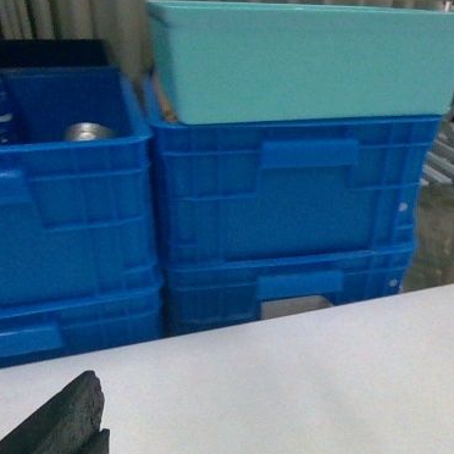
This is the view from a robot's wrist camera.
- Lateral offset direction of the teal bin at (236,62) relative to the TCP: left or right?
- Left
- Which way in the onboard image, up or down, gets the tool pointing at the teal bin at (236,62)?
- Up
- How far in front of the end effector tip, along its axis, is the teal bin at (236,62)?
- ~0.418 meters
